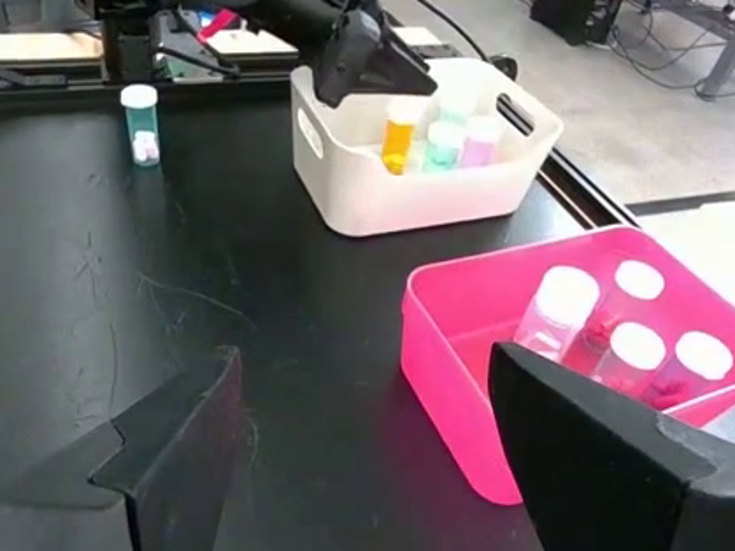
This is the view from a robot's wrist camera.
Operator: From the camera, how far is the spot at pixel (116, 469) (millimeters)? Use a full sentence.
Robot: From the viewpoint of this photo, the spot at pixel (116, 469) is 60 millimeters away.
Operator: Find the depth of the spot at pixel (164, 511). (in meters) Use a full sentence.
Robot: The spot at pixel (164, 511) is at a depth of 0.065 meters.
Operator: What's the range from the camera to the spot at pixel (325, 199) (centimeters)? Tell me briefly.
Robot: The spot at pixel (325, 199) sits 44.5 centimeters from the camera.
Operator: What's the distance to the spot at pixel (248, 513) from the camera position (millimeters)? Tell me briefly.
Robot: The depth of the spot at pixel (248, 513) is 279 millimeters.
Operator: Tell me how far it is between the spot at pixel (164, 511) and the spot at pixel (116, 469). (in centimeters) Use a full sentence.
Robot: The estimated distance from the spot at pixel (116, 469) to the spot at pixel (164, 511) is 0.9 centimeters.
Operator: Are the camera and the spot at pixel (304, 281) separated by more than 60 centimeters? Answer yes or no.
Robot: no
